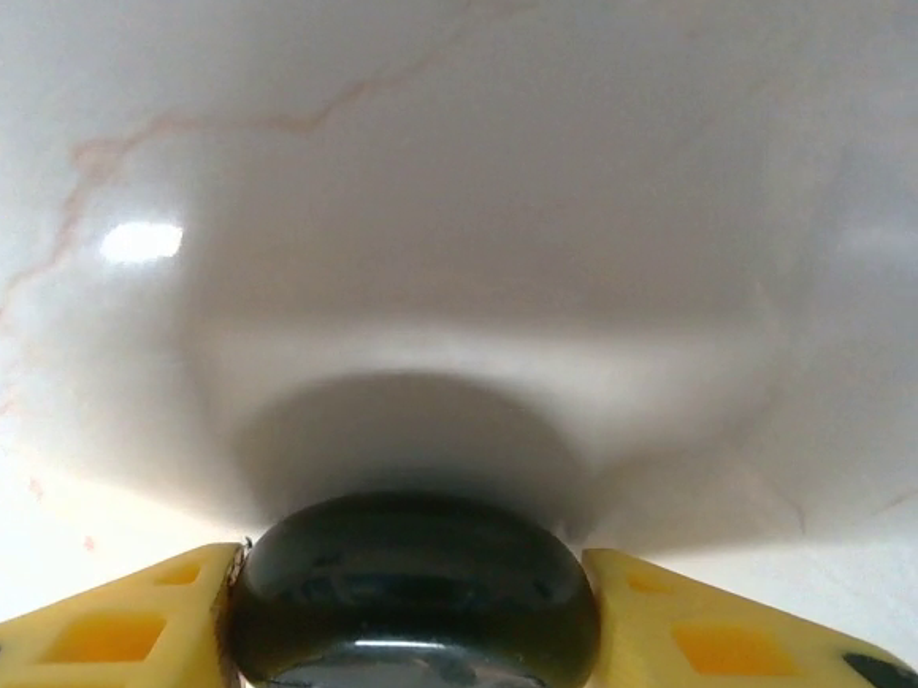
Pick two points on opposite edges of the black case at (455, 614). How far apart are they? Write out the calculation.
Actual size: about 4.6 cm
Endpoints: (229, 607), (599, 620)
Size in the image = sqrt((599 - 229)^2 + (620 - 607)^2) = 370 px
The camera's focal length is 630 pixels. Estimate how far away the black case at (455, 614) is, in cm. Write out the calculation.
Depth = focal length * actual size / size in the image = 630 * 4.6 / 370 = 7.8 cm
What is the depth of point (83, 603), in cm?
7.2
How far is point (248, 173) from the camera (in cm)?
5.8
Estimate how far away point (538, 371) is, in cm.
7.2
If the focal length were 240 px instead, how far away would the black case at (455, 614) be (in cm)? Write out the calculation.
Depth = focal length * actual size / size in the image = 240 * 4.6 / 370 = 3.0 cm
